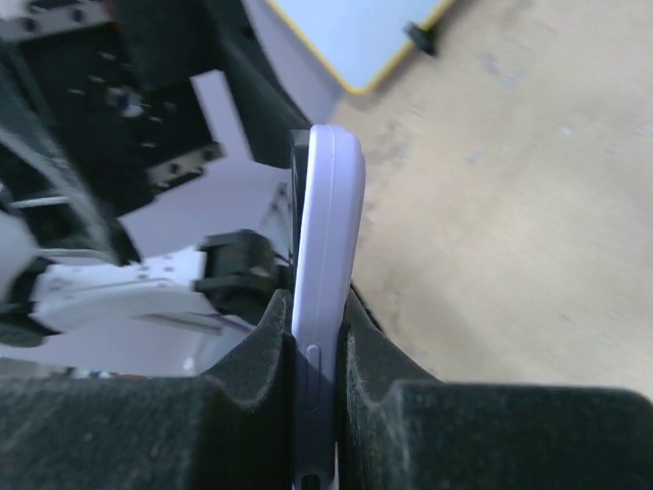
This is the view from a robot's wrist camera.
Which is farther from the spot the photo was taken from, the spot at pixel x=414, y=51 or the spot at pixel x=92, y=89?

spot at pixel x=414, y=51

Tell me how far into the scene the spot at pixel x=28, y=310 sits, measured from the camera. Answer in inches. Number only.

18.1

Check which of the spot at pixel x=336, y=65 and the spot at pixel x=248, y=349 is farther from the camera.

spot at pixel x=336, y=65

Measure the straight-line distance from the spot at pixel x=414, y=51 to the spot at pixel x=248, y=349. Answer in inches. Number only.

20.2

